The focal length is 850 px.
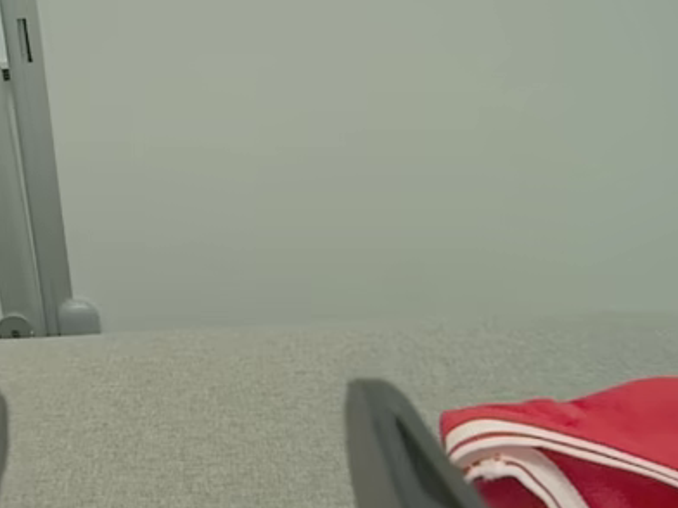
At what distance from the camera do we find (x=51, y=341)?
0.48m

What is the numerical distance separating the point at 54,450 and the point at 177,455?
0.06 m

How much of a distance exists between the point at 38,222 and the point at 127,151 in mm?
107

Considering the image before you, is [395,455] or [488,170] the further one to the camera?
[488,170]

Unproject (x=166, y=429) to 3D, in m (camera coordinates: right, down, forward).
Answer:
(-0.079, 0.083, 0.389)

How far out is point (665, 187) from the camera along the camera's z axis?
2.739 ft

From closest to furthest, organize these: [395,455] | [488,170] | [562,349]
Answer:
[395,455] < [562,349] < [488,170]

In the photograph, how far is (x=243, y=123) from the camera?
753 mm

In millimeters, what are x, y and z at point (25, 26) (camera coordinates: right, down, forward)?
(-258, -190, 692)

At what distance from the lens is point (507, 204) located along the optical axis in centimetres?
82.1

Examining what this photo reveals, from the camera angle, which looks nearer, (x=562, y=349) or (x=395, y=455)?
(x=395, y=455)

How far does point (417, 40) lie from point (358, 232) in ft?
0.56

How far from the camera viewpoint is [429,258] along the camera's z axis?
2.725ft

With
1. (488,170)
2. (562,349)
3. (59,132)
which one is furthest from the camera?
(488,170)

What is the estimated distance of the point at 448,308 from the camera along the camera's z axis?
851 millimetres

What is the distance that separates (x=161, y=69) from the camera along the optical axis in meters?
0.72

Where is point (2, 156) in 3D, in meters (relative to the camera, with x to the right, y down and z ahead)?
(-0.293, -0.088, 0.722)

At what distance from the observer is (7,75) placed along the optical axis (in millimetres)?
704

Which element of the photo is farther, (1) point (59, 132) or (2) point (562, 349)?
(1) point (59, 132)

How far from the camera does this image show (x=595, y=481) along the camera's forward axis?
10.44 inches

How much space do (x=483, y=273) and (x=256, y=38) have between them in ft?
1.00

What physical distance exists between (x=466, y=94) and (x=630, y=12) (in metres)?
0.14

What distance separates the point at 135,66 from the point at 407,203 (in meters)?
0.27
